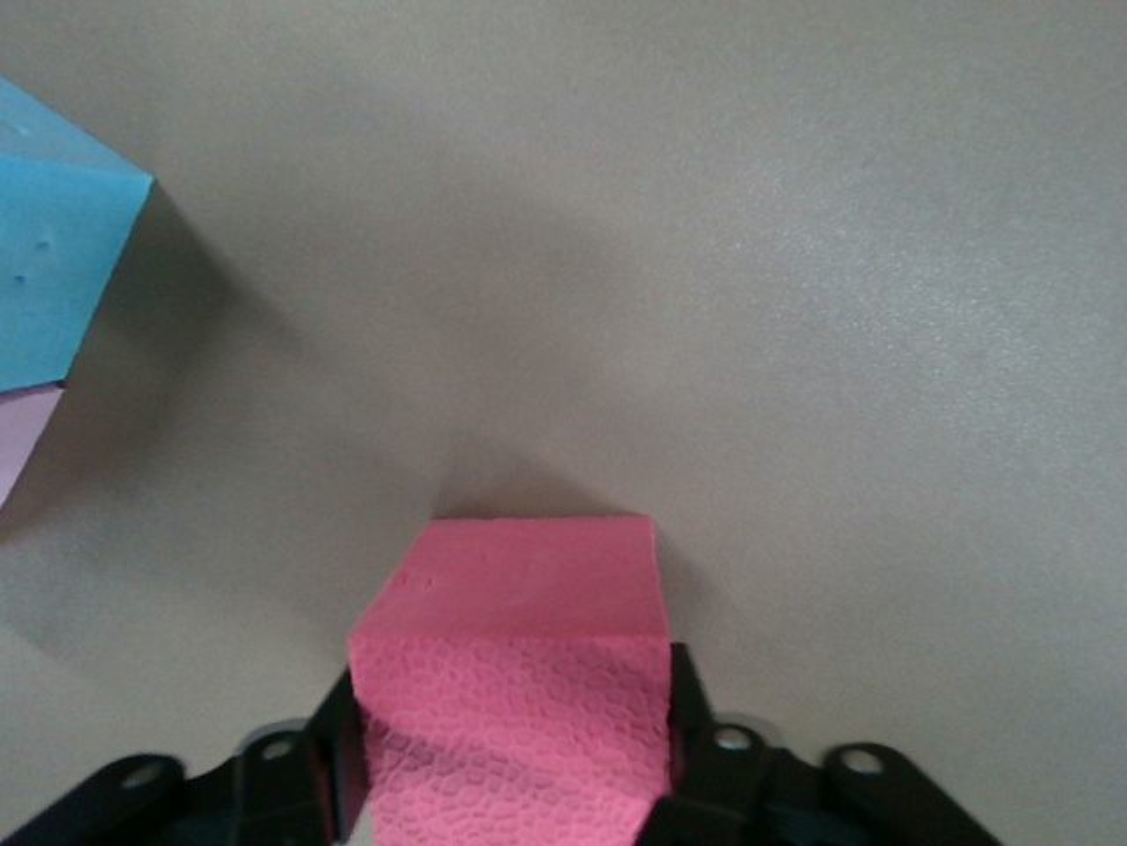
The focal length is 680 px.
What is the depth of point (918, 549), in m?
0.172
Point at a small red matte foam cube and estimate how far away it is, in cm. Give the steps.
Pixel: (511, 651)
Edges: (355, 686), (670, 680)
Apparent size = sqrt((670 - 355)^2 + (686 - 680)^2) = 315 px
Physical size: about 5.7 cm
Distance from the camera = focal length * physical size / apparent size = 680 * 5.7 / 315 = 12.3 cm
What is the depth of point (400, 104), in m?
0.152
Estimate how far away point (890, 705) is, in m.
0.184
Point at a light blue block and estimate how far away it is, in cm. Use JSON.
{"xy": [73, 198], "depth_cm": 14.1}
